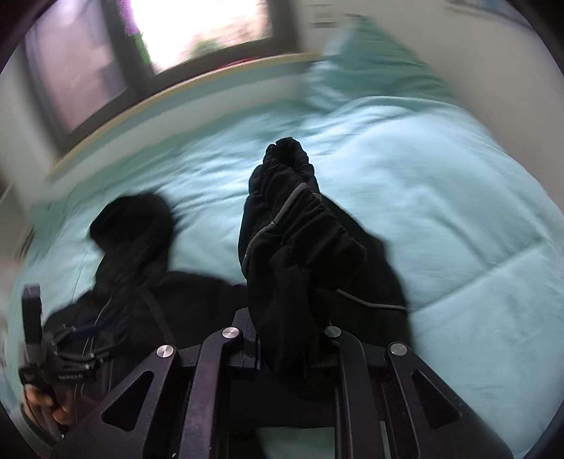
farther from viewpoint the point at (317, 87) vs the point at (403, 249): point at (317, 87)
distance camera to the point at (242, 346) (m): 0.071
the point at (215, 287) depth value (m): 0.352
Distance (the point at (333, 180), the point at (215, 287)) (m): 0.276
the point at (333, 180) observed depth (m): 0.366
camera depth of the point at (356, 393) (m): 0.044
